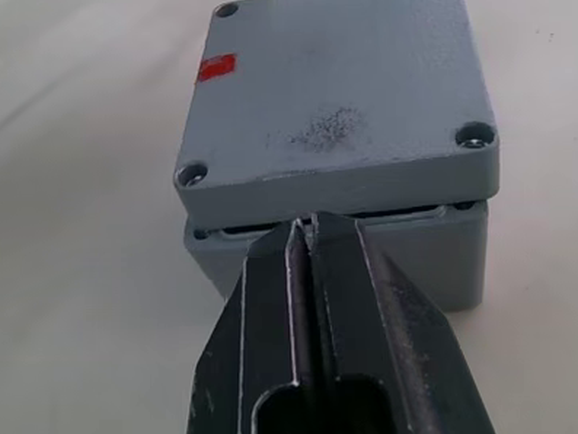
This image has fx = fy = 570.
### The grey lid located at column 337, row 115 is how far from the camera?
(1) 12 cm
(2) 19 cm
(1) 12 cm

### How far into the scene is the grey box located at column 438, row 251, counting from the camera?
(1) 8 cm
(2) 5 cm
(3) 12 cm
(3) 12 cm

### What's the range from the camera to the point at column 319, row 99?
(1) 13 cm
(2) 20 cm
(1) 13 cm

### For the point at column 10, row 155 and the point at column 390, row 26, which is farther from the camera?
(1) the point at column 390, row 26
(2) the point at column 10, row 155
(2) the point at column 10, row 155

